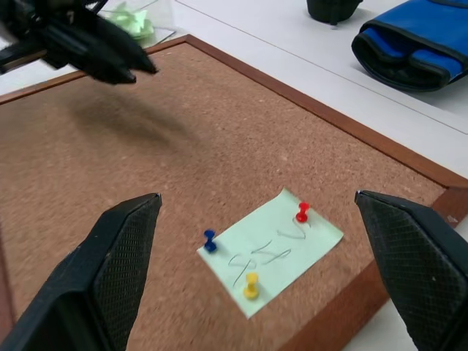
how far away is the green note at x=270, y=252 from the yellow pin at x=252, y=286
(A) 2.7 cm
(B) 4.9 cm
A
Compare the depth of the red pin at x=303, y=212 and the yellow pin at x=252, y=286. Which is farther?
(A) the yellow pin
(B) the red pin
B
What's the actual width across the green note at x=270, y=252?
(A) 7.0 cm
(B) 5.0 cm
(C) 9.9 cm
B
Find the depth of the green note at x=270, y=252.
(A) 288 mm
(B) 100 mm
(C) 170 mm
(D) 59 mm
C
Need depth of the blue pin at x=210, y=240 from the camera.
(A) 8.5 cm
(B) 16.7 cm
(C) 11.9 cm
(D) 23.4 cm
B
